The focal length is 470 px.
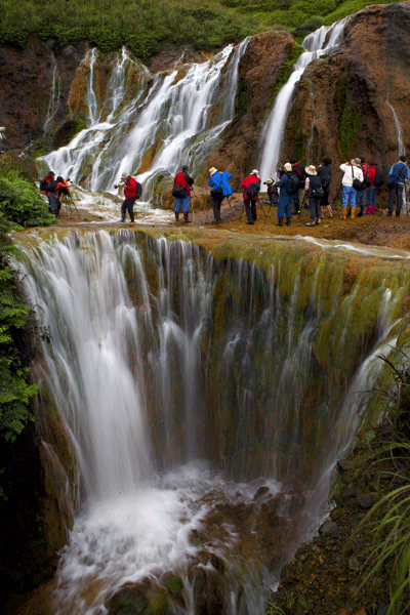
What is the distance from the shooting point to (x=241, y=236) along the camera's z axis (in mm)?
9523

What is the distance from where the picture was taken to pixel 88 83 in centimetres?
2630

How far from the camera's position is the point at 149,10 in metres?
32.3

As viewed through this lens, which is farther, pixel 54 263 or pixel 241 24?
pixel 241 24

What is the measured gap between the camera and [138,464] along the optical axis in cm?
857

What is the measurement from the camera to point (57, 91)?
27.7m

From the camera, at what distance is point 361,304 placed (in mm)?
7070

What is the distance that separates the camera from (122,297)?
884 cm

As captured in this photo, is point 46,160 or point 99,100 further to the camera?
point 99,100

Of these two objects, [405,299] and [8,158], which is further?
[8,158]

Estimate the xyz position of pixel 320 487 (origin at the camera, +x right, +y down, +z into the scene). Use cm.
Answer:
(166, 259, 675)

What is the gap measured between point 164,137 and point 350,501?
17772 mm

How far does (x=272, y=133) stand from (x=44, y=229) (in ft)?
33.1

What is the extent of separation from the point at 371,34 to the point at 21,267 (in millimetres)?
14195

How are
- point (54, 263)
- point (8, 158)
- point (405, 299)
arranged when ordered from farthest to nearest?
point (8, 158) → point (54, 263) → point (405, 299)

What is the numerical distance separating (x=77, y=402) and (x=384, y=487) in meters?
5.37

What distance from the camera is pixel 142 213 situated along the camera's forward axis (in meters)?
14.5

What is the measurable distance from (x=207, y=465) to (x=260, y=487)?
52.1 inches

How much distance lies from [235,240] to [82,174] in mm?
13093

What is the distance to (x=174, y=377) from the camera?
9172mm

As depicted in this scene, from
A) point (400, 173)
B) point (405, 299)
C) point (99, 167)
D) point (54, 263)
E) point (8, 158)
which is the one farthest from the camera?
point (99, 167)

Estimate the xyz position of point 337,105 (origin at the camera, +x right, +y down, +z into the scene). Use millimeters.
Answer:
(4281, -6529, 15094)

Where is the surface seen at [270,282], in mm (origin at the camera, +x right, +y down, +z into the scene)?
(1155, -446, 8305)
